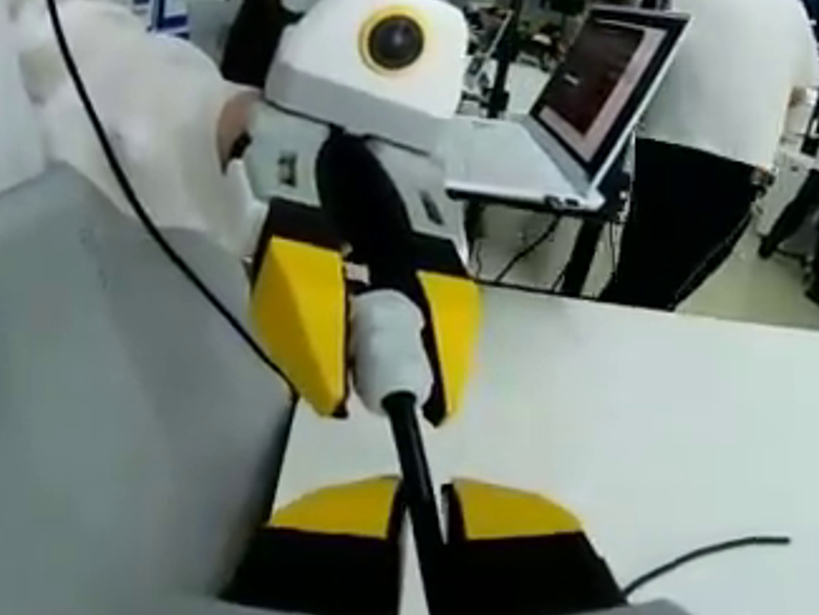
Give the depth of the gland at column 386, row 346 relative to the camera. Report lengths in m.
From the viewpoint of this photo, the gland at column 386, row 346 is 0.131 meters away.
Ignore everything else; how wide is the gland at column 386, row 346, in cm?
The gland at column 386, row 346 is roughly 1.9 centimeters across.
